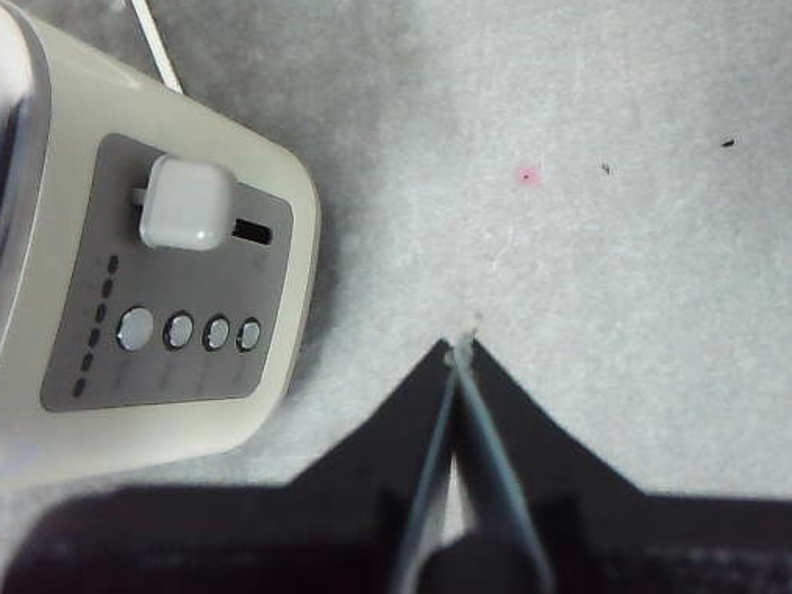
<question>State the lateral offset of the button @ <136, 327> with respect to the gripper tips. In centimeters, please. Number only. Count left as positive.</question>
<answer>+10.7</answer>
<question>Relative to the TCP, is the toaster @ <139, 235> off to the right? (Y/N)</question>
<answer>N</answer>
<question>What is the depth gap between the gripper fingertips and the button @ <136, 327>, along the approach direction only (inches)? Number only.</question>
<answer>3.3</answer>
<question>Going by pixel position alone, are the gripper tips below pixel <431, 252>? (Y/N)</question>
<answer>Y</answer>
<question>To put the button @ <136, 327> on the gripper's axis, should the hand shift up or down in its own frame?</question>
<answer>down</answer>
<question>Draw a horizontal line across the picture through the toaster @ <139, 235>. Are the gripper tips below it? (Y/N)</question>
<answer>Y</answer>
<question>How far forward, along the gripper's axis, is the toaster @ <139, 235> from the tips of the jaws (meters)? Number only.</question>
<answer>0.093</answer>
